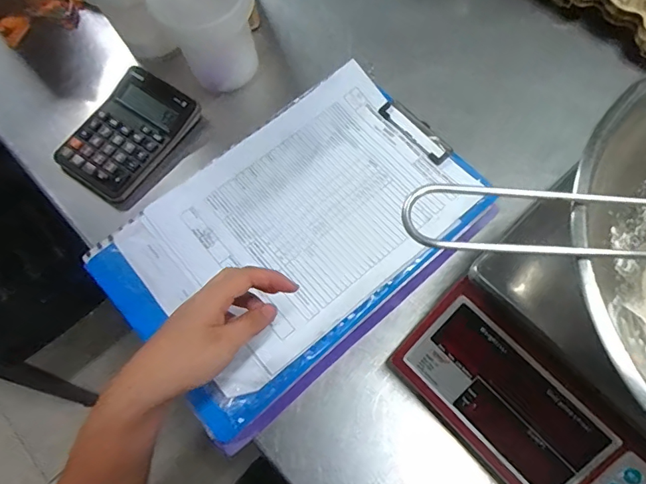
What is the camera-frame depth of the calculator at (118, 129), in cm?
53.4
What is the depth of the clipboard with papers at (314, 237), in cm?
47.4
